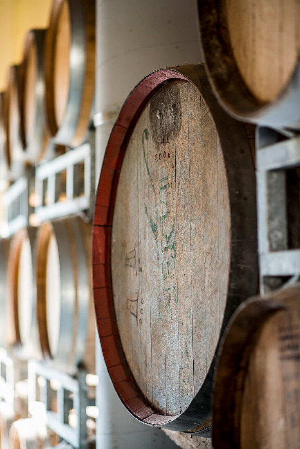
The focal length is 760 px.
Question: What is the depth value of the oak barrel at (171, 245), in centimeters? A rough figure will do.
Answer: 121cm.

